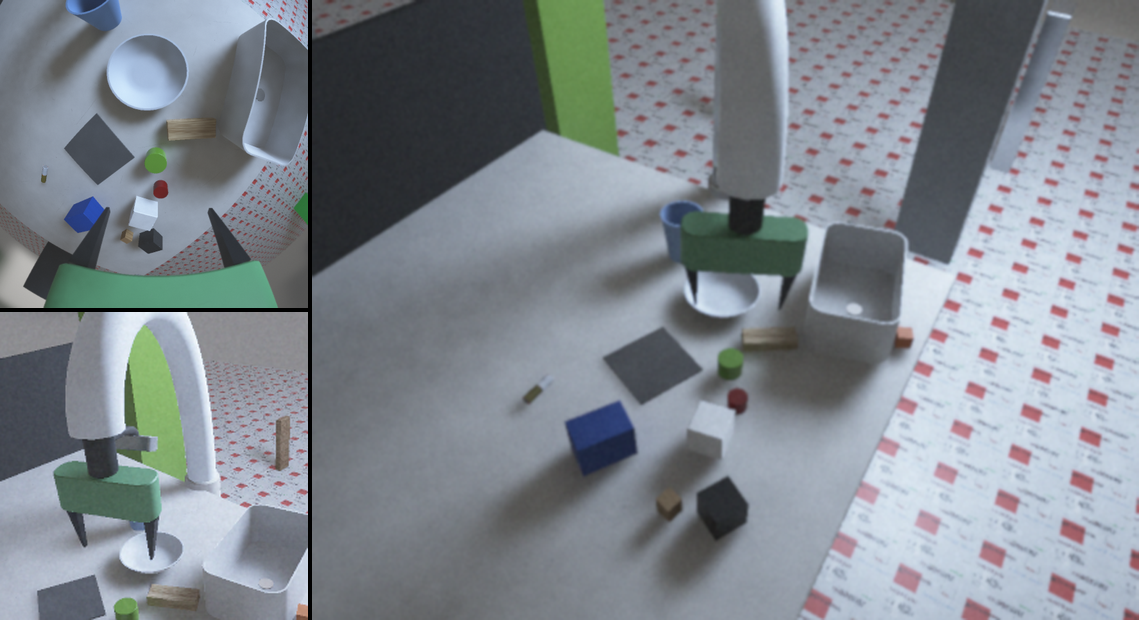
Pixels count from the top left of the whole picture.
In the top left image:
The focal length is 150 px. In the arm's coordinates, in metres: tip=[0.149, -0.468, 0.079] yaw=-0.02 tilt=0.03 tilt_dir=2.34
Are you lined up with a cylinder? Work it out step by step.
Cylinder: at (155, 160)
Where the gripper would land: (159, 165)
Gap right in the image ≈ -0.006 m
Gap up in the image ≈ 0.009 m
Image right, in the arm's axes = (cos(yaw), sin(yaw)) = (cos(-0.02), sin(-0.02)) = (1.000, -0.020)
Image up, in the arm's axes = (-sin(yaw), cos(yaw)) = (0.020, 1.000)
Move = gap right × image right + gap up × image up = -0.006 × (1.000, -0.020) + 0.009 × (0.020, 1.000) = (-0.006, 0.009) m
Target = tip + move = (0.149, -0.468) + (-0.006, 0.009) = (0.143, -0.459) m
Distance to move = √((-0.006)² + 0.009²) = 0.011 m
Lined up (within 0.02 m)? 0.011 < 0.02, so yes
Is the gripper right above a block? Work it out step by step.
Block: at (191, 128)
Where the gripper would land: (159, 165)
Gap right in the image ≈ 0.052 m
Gap up in the image ≈ 0.065 m
Image right, in the arm's axes = (cos(yaw), sin(yaw)) = (cos(-0.02), sin(-0.02)) = (1.000, -0.020)
Image up, in the arm's axes = (-sin(yaw), cos(yaw)) = (0.020, 1.000)
Move = gap right × image right + gap up × image up = 0.052 × (1.000, -0.020) + 0.065 × (0.020, 1.000) = (0.053, 0.064) m
Target = tip + move = (0.149, -0.468) + (0.053, 0.064) = (0.202, -0.404) m
Distance to move = √(0.053² + 0.064²) = 0.083 m
Lined up (within 0.02 m)? 0.083 ≥ 0.02, so no
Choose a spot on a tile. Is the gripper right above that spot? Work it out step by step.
Tile: at (98, 150)
Where the gripper would land: (159, 165)
Gap right in the image ≈ -0.117 m
Gap up in the image ≈ 0.014 m
Image right, in the arm's axes = (cos(yaw), sin(yaw)) = (cos(-0.02), sin(-0.02)) = (1.000, -0.020)
Image up, in the arm's axes = (-sin(yaw), cos(yaw)) = (0.020, 1.000)
Move = gap right × image right + gap up × image up = -0.117 × (1.000, -0.020) + 0.014 × (0.020, 1.000) = (-0.117, 0.016) m
Target = tip + move = (0.149, -0.468) + (-0.117, 0.016) = (0.032, -0.452) m
Distance to move = √((-0.117)² + 0.016²) = 0.118 m
Lined up (within 0.02 m)? 0.118 ≥ 0.02, so no
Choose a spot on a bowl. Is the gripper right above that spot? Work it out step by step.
Bowl: at (148, 72)
Where the gripper would land: (159, 165)
Gap right in the image ≈ -0.023 m
Gap up in the image ≈ 0.157 m
Image right, in the arm's axes = (cos(yaw), sin(yaw)) = (cos(-0.02), sin(-0.02)) = (1.000, -0.020)
Image up, in the arm's axes = (-sin(yaw), cos(yaw)) = (0.020, 1.000)
Move = gap right × image right + gap up × image up = -0.023 × (1.000, -0.020) + 0.157 × (0.020, 1.000) = (-0.020, 0.157) m
Target = tip + move = (0.149, -0.468) + (-0.020, 0.157) = (0.129, -0.311) m
Distance to move = √((-0.020)² + 0.157²) = 0.158 m
Lined up (within 0.02 m)? 0.158 ≥ 0.02, so no
